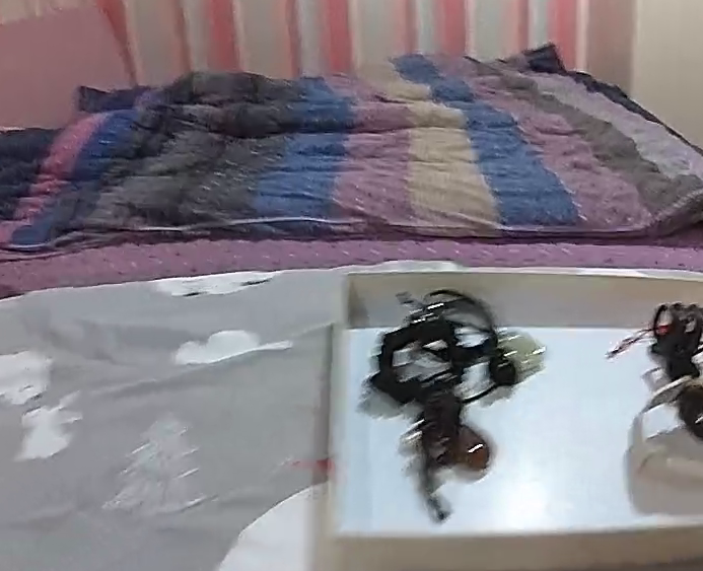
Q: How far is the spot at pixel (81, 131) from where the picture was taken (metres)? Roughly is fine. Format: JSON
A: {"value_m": 1.62}
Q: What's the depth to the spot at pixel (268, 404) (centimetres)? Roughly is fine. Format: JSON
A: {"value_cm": 38}
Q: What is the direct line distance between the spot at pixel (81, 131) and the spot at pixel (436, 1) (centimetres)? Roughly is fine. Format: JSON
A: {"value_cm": 178}
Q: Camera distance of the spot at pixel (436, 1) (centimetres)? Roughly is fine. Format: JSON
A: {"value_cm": 268}
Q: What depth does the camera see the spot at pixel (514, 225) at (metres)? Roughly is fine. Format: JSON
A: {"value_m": 1.17}
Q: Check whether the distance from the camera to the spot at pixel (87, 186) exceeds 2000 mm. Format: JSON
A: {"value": false}
